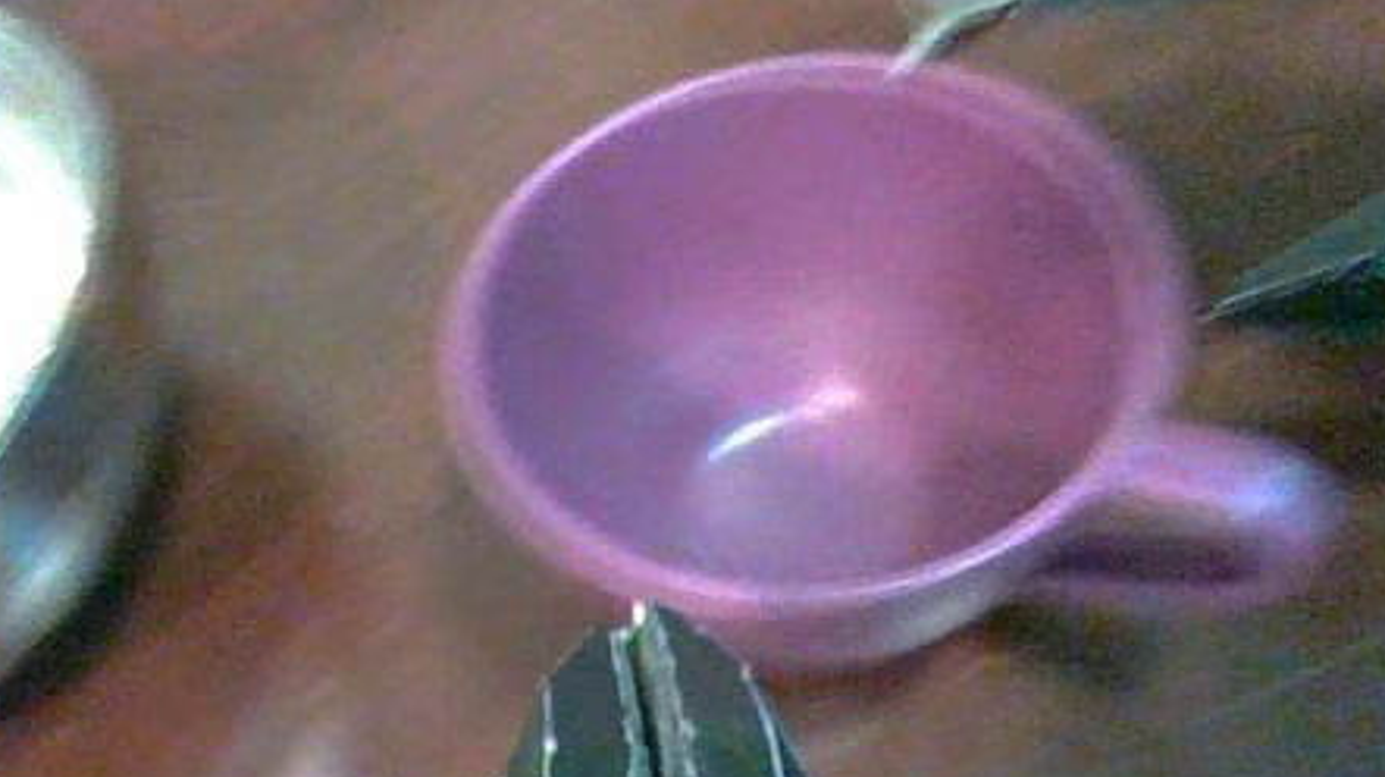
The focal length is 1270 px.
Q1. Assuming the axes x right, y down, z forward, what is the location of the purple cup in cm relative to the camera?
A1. (5.6, -2.8, 23.8)

